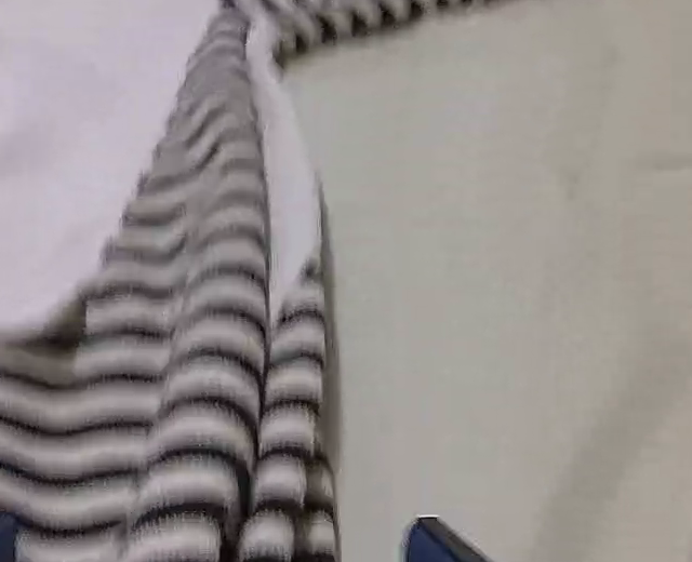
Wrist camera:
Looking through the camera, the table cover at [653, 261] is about 301mm away.
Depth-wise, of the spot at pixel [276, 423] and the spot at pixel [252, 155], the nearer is the spot at pixel [276, 423].
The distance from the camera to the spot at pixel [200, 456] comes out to 195mm.
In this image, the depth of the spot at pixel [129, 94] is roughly 316mm.
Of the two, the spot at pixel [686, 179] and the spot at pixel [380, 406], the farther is the spot at pixel [686, 179].
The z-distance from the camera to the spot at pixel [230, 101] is 290mm.
